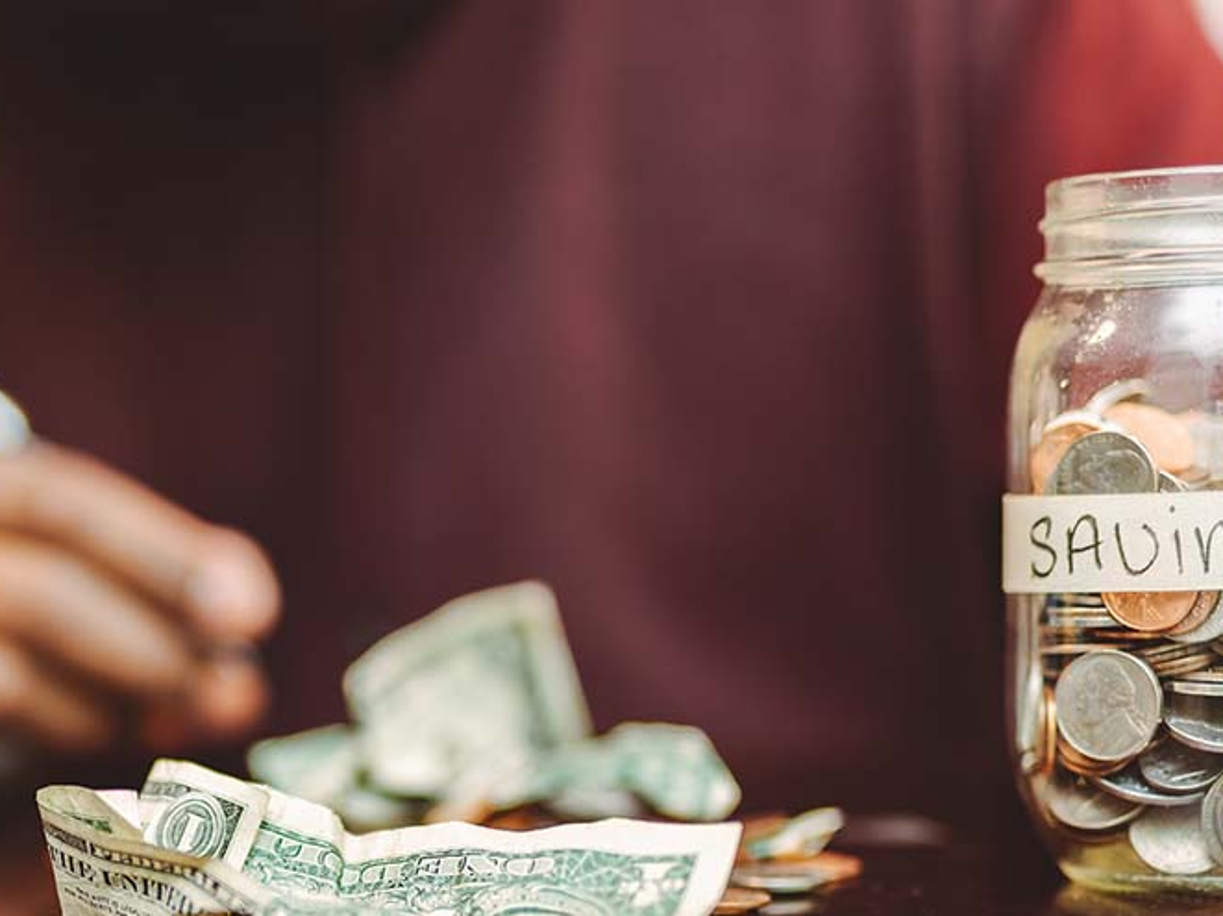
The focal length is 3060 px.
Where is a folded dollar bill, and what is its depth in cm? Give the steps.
Position in the image: (385, 881)
Edge pixels: (47, 842), (705, 915)
Span in the image = √((705 − 47)² + (915 − 842)²) = 662 px
Physical span ≈ 12.4 cm
Depth = focal length × physical span ÷ span in the image = 3060 × 12.4 ÷ 662 = 57.3 cm
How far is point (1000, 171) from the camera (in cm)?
105.8
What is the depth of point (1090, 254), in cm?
60.6
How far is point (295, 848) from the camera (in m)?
0.584
